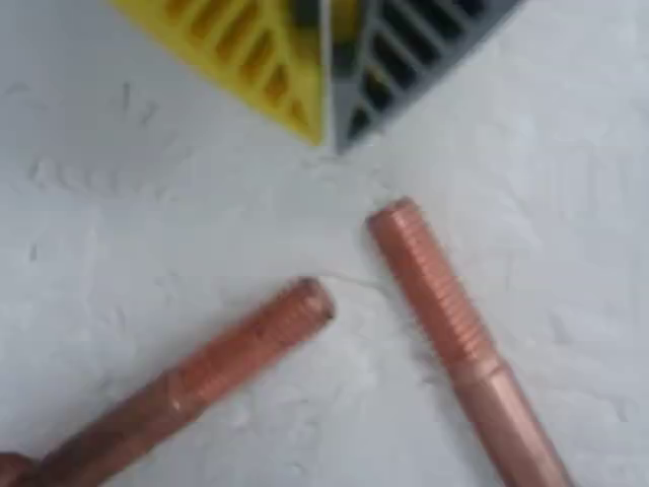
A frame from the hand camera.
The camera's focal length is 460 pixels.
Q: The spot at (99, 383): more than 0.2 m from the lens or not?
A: no
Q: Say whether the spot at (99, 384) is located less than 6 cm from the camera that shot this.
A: no
